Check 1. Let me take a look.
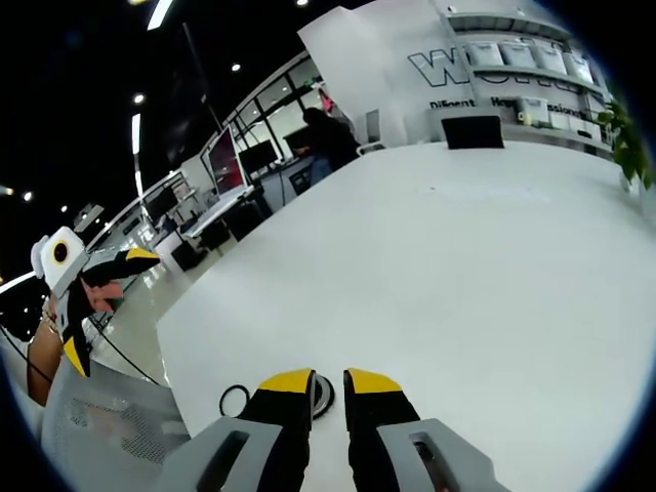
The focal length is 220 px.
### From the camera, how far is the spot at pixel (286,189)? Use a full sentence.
The spot at pixel (286,189) sits 2.07 m from the camera.

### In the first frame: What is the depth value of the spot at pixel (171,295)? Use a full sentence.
The depth of the spot at pixel (171,295) is 2.57 m.

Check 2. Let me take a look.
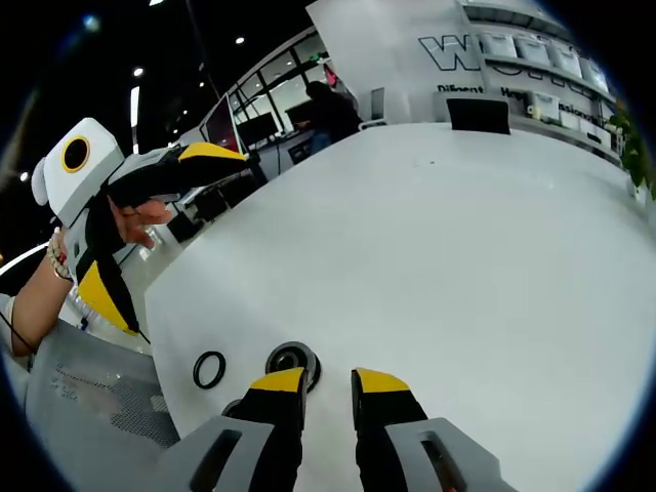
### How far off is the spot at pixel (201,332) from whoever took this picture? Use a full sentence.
The z-distance from the camera to the spot at pixel (201,332) is 0.23 m.

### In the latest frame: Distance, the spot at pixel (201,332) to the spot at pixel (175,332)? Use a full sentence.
From the spot at pixel (201,332) to the spot at pixel (175,332) it is 0.06 m.

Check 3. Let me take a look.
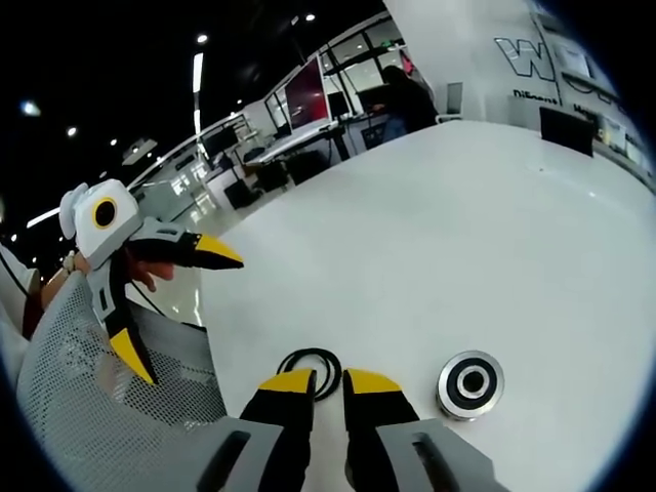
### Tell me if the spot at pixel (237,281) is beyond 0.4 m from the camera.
No.

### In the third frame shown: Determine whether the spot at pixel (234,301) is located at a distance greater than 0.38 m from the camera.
No.

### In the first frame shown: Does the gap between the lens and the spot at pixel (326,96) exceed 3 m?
No.

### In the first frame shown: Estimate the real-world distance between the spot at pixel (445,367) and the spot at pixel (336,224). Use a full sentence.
Taking depth into account, the spot at pixel (445,367) and the spot at pixel (336,224) are 0.34 m apart.

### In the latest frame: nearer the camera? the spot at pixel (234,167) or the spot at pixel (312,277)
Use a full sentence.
Between the spot at pixel (234,167) and the spot at pixel (312,277), the lens is nearest to the spot at pixel (312,277).

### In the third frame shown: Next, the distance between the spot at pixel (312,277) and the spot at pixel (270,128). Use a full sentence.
The distance separating the spot at pixel (312,277) and the spot at pixel (270,128) is roughly 5.76 m.

